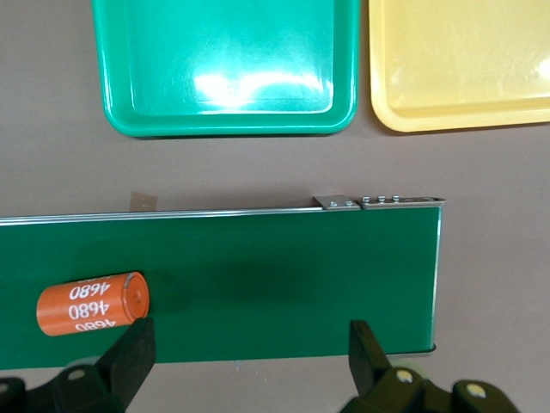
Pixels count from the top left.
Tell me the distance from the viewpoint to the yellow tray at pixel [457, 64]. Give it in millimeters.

346 mm

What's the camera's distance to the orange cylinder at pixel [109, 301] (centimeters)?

28.1 cm

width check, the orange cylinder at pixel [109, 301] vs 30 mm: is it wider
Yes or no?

Yes

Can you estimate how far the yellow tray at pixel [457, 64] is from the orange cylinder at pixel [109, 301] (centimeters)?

41.0 cm

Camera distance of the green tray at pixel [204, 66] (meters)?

0.343 m

